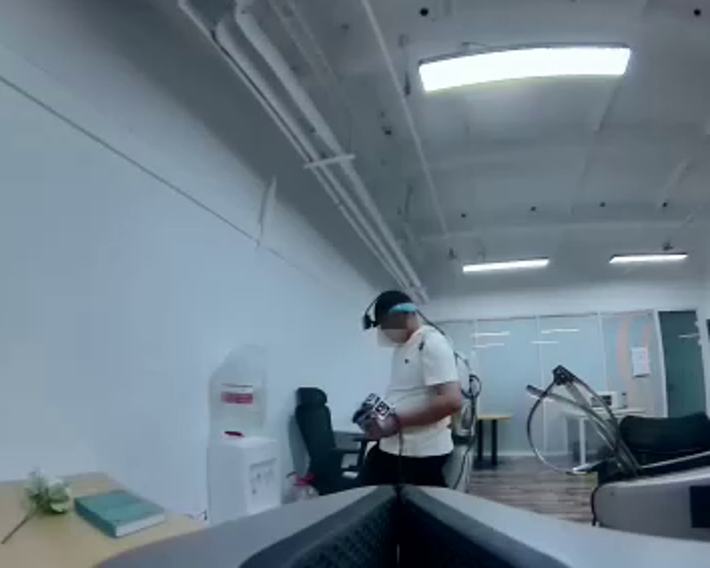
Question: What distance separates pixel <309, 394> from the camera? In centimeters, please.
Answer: 253.0 centimeters

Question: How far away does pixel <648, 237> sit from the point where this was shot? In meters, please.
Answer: 3.792 meters

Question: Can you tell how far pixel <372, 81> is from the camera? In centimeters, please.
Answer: 285.3 centimeters

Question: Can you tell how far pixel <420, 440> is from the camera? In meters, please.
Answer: 1.309 meters

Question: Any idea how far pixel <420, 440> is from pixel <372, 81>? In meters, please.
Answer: 3.186 meters

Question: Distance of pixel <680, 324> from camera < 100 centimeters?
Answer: no

